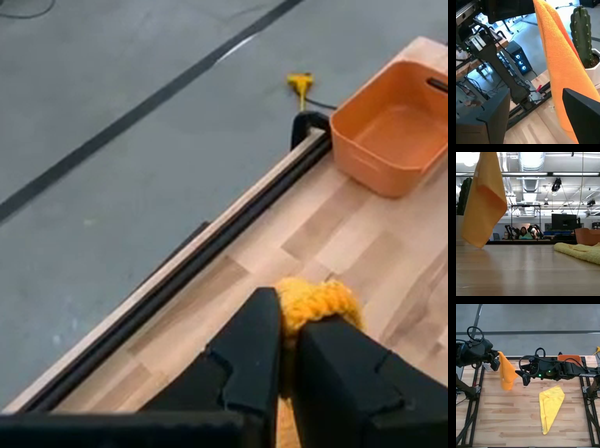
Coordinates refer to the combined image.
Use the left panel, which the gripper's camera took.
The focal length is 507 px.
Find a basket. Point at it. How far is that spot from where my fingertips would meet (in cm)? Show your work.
Where the fingertips would meet: pixel (281, 310), depth ≈ 11.0 cm
Basket: pixel (403, 123), depth ≈ 78.1 cm
Forward = object depth − fingertip depth = 78.1 − 11.0 = 67.1 cm
Right of the fingertips ≈ 25.0 cm
Down from the fingertips ≈ -17.0 cm
Total distance = √(forward² + right² + down²) = √(67.1² + 25.0² + (-17.0)²) = 73.6 cm
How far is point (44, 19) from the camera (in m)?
2.549
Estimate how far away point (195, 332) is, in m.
0.602
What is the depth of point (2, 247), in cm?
170.8
